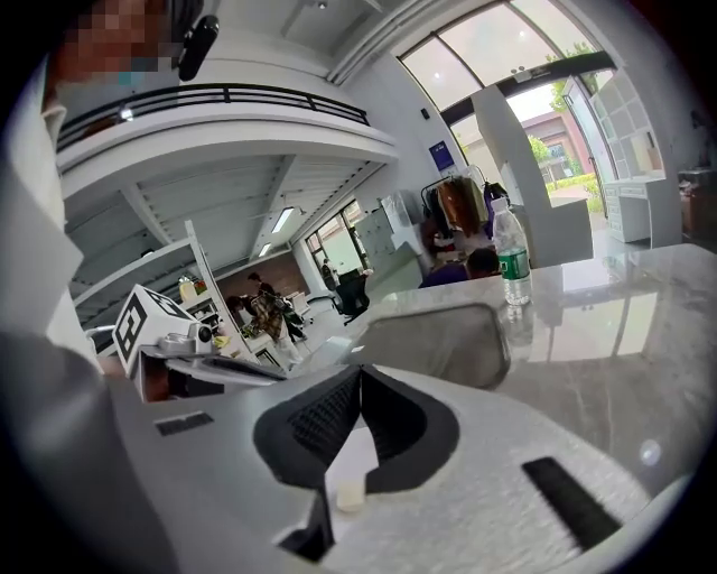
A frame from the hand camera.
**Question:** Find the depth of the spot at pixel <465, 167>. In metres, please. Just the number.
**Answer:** 2.15

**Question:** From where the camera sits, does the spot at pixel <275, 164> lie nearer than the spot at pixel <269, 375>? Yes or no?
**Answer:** no

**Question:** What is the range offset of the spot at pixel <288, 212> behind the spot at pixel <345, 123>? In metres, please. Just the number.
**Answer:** 1.17

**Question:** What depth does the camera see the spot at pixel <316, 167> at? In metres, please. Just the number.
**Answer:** 2.61

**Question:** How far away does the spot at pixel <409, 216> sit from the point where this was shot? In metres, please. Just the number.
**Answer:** 2.78

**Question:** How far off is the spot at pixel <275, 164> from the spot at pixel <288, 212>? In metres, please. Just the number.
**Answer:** 1.12

